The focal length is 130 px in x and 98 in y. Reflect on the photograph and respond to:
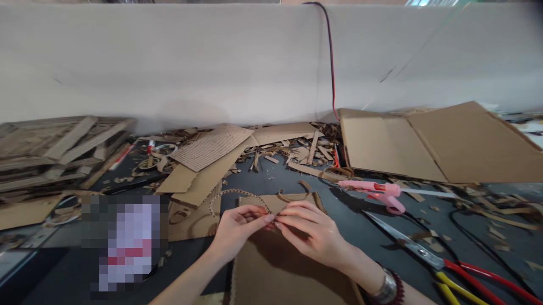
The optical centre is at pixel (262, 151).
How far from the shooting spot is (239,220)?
229 millimetres

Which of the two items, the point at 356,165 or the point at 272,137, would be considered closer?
the point at 356,165

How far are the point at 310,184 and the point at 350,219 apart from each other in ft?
0.385

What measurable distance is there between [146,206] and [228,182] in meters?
0.173

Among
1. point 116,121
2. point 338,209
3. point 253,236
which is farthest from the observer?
point 116,121

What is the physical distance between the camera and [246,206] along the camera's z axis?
235 mm

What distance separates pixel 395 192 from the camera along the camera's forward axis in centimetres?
24.4

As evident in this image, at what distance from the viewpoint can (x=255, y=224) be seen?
7.93 inches

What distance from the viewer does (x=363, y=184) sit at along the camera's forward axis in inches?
11.13

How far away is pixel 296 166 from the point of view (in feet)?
1.296

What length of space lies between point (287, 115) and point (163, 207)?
52.7 cm

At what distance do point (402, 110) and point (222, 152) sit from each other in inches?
30.18

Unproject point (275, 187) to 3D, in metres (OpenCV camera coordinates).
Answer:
(0.034, 0.121, 0.343)

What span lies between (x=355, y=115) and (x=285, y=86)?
0.964 feet

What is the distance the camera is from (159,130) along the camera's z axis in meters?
0.548

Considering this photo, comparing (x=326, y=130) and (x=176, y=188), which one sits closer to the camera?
(x=176, y=188)

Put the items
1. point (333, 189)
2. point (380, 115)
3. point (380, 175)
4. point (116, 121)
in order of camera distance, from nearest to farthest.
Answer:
1. point (333, 189)
2. point (380, 175)
3. point (116, 121)
4. point (380, 115)

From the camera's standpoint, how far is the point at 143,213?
263 mm

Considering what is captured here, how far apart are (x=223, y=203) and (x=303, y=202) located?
0.636 feet

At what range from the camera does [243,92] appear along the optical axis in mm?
422

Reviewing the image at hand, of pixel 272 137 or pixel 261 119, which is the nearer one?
pixel 272 137

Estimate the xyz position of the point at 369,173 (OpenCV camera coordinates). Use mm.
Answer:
(305, 81, 384)

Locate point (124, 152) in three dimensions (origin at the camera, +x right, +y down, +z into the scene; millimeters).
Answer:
(-481, 1, 466)
